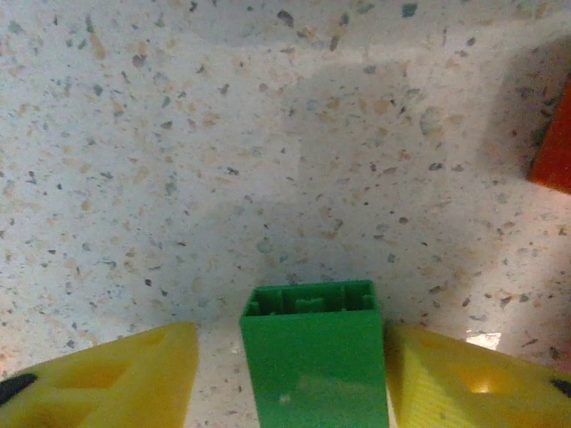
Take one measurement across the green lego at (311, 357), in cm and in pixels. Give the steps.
Physical size ≈ 3.1 cm
Endpoints: (247, 361), (384, 353)
Size in pixels = √((384 - 247)² + (361 - 353)²) = 137 px
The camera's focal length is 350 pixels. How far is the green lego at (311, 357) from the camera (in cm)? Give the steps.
Depth = focal length · physical size / size in pixels = 350 · 3.1 / 137 = 7.9 cm
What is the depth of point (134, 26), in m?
0.080
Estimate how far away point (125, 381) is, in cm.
6.2
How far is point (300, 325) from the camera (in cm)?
7.6
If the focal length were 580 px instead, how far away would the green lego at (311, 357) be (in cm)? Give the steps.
Depth = focal length · physical size / size in pixels = 580 · 3.1 / 137 = 13.1 cm
